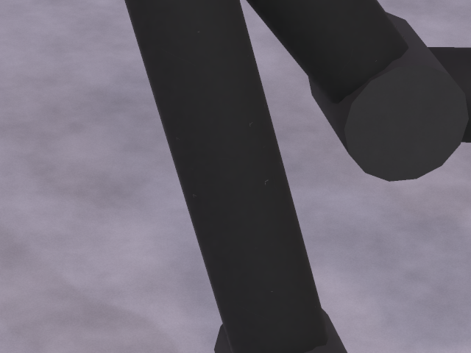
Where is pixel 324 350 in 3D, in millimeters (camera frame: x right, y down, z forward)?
(36, 70, 711)

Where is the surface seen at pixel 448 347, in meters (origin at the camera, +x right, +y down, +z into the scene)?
(0.115, 0.092, 0.951)

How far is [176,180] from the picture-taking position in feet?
3.65

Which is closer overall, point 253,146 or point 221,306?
point 253,146

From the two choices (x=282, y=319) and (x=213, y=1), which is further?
(x=282, y=319)

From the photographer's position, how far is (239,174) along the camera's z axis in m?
0.66

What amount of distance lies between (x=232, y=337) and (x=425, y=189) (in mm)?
424

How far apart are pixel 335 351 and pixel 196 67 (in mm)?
147

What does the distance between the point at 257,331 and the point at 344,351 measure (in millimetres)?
50

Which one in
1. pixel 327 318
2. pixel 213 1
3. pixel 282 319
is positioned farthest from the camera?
pixel 327 318

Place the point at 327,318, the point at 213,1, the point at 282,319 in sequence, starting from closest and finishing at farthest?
the point at 213,1 < the point at 282,319 < the point at 327,318

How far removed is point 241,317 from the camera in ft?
2.28

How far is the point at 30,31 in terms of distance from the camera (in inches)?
51.66

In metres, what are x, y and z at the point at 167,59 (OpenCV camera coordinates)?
(-0.025, -0.042, 0.636)

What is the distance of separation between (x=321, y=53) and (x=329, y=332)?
0.12 meters

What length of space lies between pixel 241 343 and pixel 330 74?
113 millimetres

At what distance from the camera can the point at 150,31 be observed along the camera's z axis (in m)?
0.63

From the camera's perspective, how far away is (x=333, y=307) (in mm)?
984

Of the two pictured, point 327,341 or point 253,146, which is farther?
point 327,341

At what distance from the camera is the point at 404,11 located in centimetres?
136.9

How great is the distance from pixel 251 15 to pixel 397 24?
62.1 centimetres

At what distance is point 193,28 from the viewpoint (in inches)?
24.69

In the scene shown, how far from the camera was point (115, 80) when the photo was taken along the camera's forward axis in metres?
1.24
